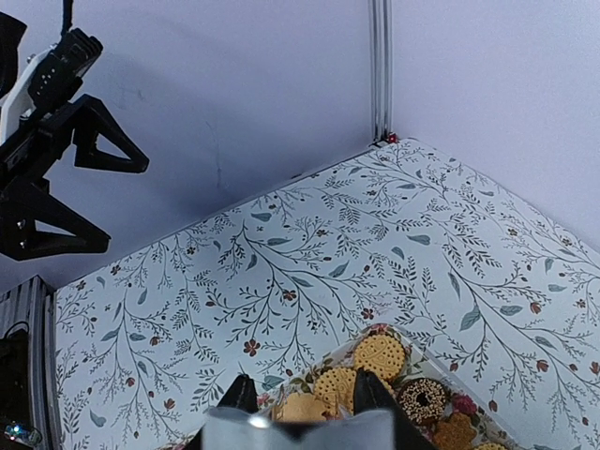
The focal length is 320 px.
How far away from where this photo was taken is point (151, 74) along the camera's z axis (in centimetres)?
38.1

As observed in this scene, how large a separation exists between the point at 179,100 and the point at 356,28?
0.341 meters

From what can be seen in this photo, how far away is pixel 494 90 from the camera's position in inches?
15.79

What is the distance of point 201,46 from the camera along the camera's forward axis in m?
0.396

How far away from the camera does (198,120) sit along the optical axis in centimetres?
45.8

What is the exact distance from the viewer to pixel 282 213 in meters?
0.469

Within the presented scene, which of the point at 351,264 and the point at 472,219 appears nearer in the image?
the point at 351,264

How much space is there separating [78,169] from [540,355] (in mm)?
633

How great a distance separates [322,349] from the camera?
301 millimetres

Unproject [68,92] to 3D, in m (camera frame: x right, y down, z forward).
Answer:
(-0.155, -0.087, 0.162)

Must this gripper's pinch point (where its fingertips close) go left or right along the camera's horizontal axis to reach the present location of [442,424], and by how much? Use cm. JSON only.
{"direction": "right", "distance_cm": 11.7}

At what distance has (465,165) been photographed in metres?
0.514

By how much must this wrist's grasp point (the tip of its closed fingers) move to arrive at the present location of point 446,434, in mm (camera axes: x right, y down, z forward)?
(118, 122, 111)

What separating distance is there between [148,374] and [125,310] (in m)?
0.103

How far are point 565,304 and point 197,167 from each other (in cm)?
56.6

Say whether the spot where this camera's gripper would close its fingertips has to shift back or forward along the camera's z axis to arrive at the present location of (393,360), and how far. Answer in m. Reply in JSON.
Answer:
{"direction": "forward", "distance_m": 0.173}

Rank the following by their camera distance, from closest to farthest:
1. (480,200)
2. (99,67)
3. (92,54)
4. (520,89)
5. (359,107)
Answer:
1. (92,54)
2. (99,67)
3. (520,89)
4. (480,200)
5. (359,107)

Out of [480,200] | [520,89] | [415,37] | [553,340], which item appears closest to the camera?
[553,340]

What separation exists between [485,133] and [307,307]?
398 millimetres

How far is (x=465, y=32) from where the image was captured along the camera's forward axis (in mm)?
391

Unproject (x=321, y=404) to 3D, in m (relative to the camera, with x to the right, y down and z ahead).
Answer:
(0.017, 0.151, 0.236)

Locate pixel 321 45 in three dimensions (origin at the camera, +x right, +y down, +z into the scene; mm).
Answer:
(35, -305, 492)

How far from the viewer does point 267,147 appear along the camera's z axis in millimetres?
552

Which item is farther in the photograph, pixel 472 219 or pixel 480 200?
pixel 480 200

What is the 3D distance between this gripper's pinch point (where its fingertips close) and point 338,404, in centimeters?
18.0

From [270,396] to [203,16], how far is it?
1.555 ft

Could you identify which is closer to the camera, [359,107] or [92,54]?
[92,54]
